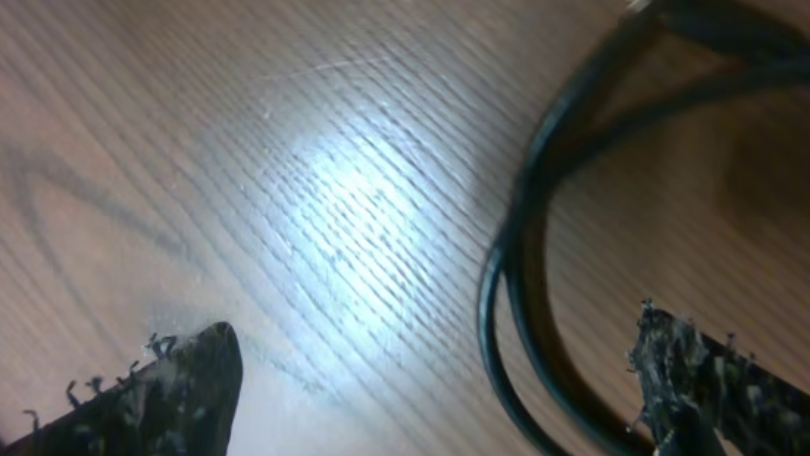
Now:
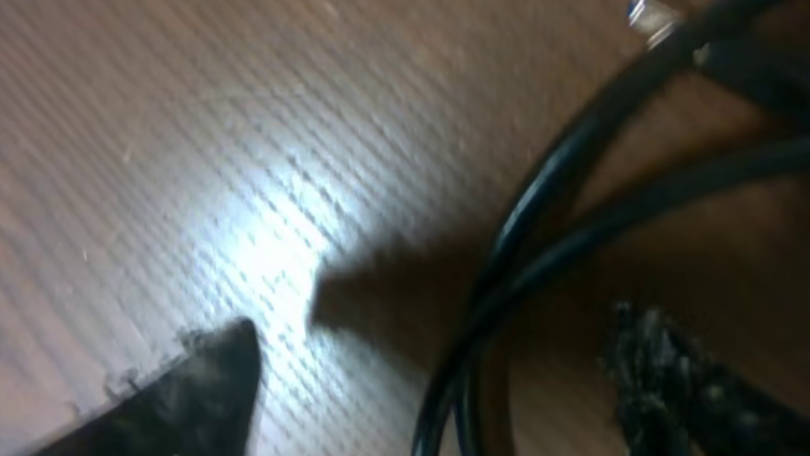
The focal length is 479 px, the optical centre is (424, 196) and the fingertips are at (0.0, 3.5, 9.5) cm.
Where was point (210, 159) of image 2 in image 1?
[325, 113]
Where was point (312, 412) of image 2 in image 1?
[407, 292]
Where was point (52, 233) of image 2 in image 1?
[218, 173]
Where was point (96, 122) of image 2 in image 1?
[243, 92]
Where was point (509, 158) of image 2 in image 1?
[539, 98]
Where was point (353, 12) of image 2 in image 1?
out of view
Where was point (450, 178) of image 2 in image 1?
[497, 116]
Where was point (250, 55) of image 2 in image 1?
[349, 35]
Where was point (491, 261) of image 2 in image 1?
[527, 170]
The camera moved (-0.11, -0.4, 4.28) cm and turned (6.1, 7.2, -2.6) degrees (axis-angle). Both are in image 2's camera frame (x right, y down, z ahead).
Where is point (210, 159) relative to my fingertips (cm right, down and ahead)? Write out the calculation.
Same point in image 1: (325, 113)
Lens distortion: small
With the camera's turn undone = (325, 113) rotated by (-6.1, -7.2, 2.6) degrees = (265, 157)
Shift in x = 265 - 210 = 55 px
Pixels from centre = 265 - 424 = -159 px
Depth = (focal length × move right - pixels from centre × move ahead) / shift = (479 × (-0.11) - (-159) × 4.28) / 55 = (-52.69 - (-680.52)) / 55 = 627.83 / 55 = 11.4 cm
Right of the camera = (x - centre x) × depth / focal length = (210 - 424) × 11.4 / 479 = -5.1 cm
Down from the camera = (y - centre y) × depth / focal length = (159 - 196) × 11.4 / 479 = -0.9 cm
Offset = (right, down, depth) - fingertips = (-5.1, -0.9, 11.4) - (0.0, 3.5, 9.5) = (-5.1, -4.4, 1.9) cm
Between the fingers? no
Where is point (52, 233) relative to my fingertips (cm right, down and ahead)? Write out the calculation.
Same point in image 1: (218, 173)
Lens distortion: small
With the camera's turn undone = (218, 173) rotated by (-6.1, -7.2, 2.6) degrees = (142, 213)
Shift in x = 142 - 52 = 90 px
Pixels from centre = 142 - 424 = -282 px
Depth = (focal length × move right - pixels from centre × move ahead) / shift = (479 × (-0.11) - (-282) × 4.28) / 90 = (-52.69 - (-1206.96)) / 90 = 1154.27 / 90 = 12.8 cm
Right of the camera ≈ -10.1 cm
Down from the camera ≈ 1.0 cm
Offset = (right, down, depth) - fingertips = (-10.1, 1.0, 12.8) - (0.0, 3.5, 9.5) = (-10.1, -2.5, 3.3) cm
Between the fingers? no
